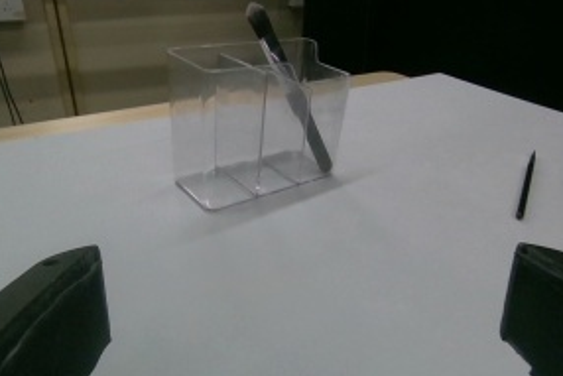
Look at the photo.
The picture puts the organizer located at (254,109) at a depth of 28.4 centimetres.
In reality, the organizer located at (254,109) is 13.2 centimetres wide.
